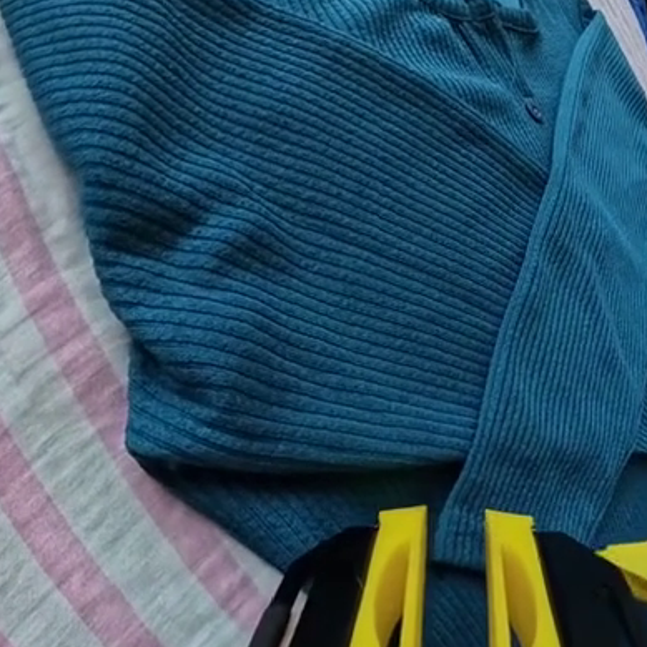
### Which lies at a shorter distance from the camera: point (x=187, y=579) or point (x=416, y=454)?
point (x=187, y=579)

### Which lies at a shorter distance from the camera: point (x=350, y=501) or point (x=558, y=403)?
point (x=350, y=501)

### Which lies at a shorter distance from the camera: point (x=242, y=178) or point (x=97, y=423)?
point (x=97, y=423)

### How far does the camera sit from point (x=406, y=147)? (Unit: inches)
8.4

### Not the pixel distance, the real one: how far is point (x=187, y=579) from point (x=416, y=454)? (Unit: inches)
3.7

